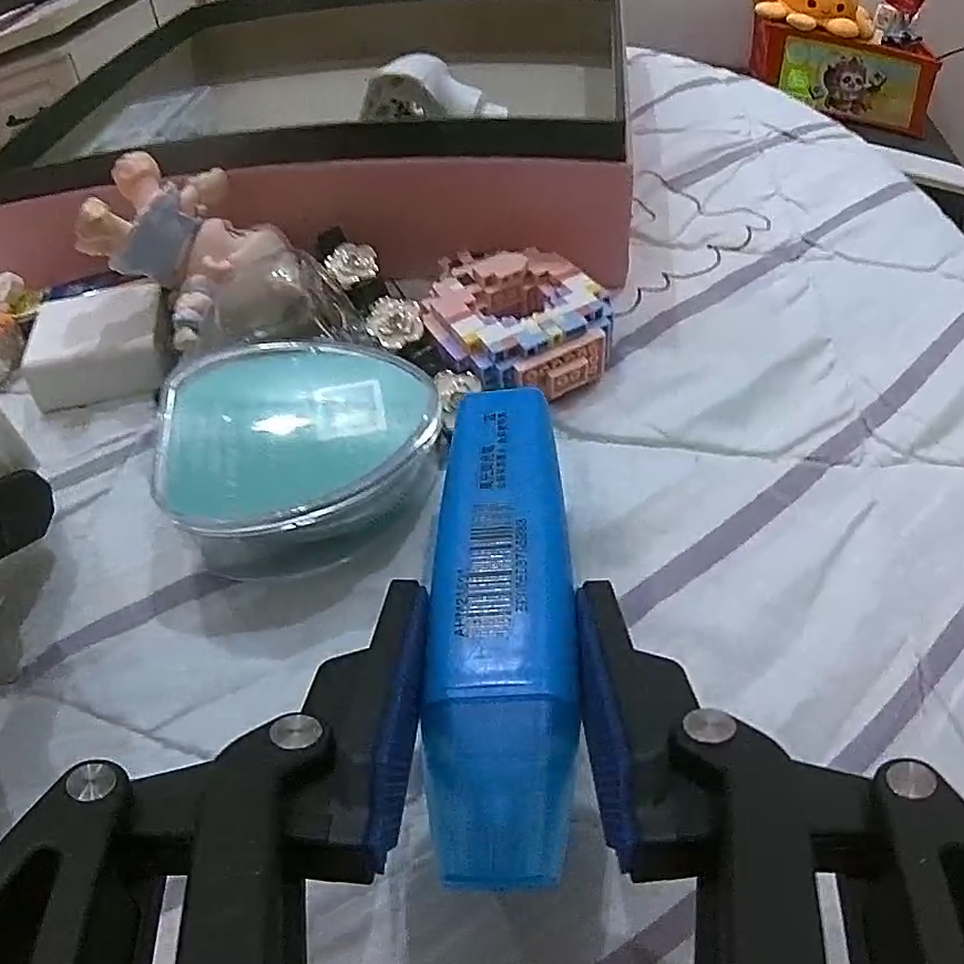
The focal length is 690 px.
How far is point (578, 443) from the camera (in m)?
0.178
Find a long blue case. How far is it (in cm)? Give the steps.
Position in the image: (499, 561)
Edges: (427, 638), (576, 638)
Span in the image = 576 - 427 = 149 px
Physical span ≈ 2.3 cm
Depth = focal length × physical span / span in the image = 690 × 2.3 / 149 = 10.7 cm
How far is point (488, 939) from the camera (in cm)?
10.1
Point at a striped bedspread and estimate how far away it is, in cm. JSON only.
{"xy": [787, 450], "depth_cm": 17.2}
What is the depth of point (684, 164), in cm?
27.2
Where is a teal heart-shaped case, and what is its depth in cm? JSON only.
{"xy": [299, 439], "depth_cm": 15.1}
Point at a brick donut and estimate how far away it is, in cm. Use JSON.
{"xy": [521, 317], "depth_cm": 19.2}
